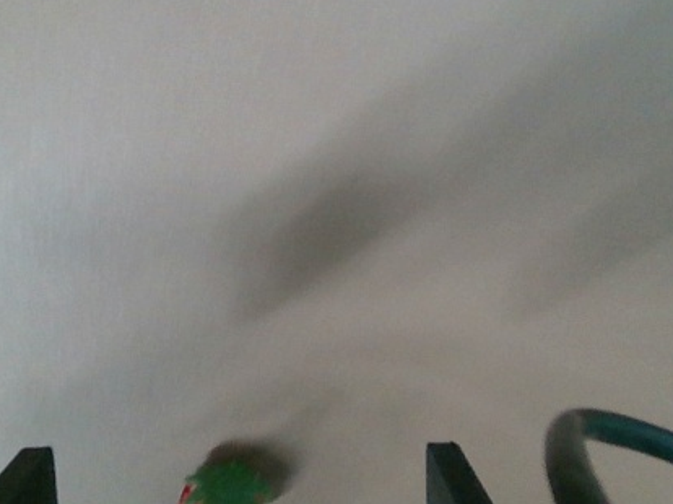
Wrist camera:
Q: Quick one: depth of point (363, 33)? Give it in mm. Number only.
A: 190
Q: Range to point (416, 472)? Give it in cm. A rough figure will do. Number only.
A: 24
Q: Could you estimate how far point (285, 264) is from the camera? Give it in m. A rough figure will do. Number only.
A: 0.21
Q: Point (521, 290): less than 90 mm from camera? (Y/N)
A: N
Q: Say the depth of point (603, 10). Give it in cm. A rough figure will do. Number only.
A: 19
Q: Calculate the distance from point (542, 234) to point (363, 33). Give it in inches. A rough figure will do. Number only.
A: 3
